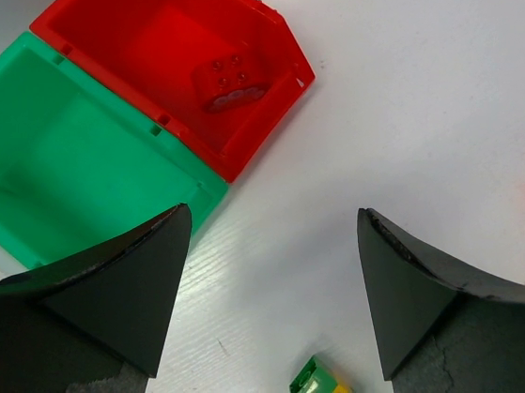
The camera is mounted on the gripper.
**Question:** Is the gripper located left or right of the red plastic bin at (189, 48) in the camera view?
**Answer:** right

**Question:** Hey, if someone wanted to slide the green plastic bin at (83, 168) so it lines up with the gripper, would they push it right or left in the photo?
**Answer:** right

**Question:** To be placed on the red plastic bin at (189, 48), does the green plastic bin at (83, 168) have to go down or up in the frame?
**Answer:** up

